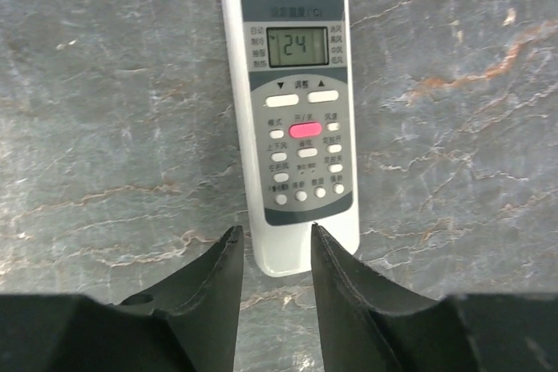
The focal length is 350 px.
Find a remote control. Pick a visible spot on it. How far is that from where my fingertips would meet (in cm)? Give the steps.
Where the fingertips would meet: at (277, 233), depth ≈ 14.9 cm
Remote control: at (288, 36), depth ≈ 14.2 cm
Ahead = object depth − fingertip depth = 14.2 − 14.9 = -0.7 cm
Right of the fingertips ≈ 0.5 cm
Down from the fingertips ≈ -8.2 cm
Distance = √(ahead² + right² + down²) = √((-0.7)² + 0.5² + (-8.2)²) = 8.2 cm
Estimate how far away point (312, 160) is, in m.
0.158
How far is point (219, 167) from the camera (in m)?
0.159
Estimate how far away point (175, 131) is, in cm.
14.9
